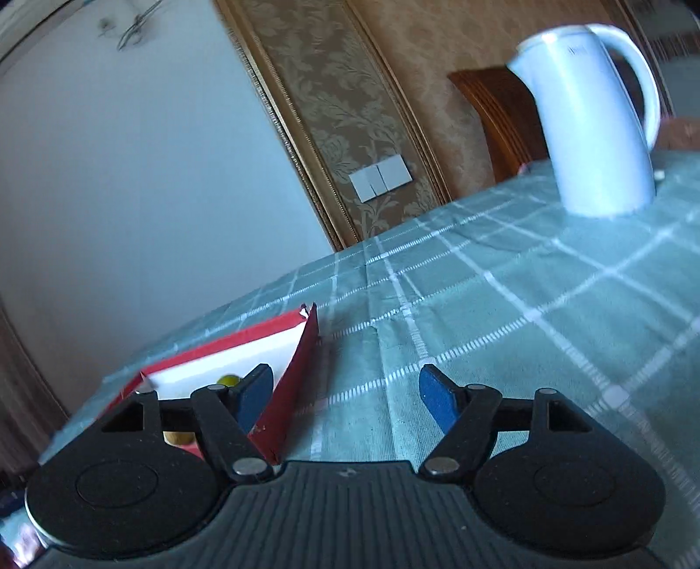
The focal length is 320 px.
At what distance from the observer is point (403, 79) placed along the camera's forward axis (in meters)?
0.905

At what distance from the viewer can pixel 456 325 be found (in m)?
0.261

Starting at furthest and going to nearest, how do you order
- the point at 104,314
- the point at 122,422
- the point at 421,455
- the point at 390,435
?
the point at 104,314 → the point at 390,435 → the point at 421,455 → the point at 122,422

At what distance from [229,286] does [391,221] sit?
1.693 feet

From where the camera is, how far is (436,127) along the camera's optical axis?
96.4 cm

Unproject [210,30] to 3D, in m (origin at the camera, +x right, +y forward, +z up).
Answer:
(-0.418, 0.704, 0.802)

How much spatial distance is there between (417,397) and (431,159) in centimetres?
89.3

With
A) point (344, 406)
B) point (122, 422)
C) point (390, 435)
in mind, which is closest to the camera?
point (122, 422)

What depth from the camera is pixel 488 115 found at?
2.884 feet

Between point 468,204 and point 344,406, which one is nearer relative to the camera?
point 344,406

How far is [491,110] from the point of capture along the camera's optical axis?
2.894ft

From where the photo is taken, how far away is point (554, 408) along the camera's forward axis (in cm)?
7.4

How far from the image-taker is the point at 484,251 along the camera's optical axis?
1.199 ft

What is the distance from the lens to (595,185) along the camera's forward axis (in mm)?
286

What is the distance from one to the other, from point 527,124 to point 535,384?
1114mm

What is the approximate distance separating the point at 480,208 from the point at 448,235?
0.392 ft

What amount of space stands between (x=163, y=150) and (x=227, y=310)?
1.828 ft

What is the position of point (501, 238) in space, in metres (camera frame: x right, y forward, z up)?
(0.196, 0.376, 0.066)

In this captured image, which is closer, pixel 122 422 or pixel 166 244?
pixel 122 422

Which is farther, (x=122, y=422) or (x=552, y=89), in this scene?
(x=552, y=89)

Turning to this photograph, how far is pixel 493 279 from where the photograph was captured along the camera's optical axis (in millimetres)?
298

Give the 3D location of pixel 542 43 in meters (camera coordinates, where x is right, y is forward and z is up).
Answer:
(0.223, 0.239, 0.281)

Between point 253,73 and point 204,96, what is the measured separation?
0.165m
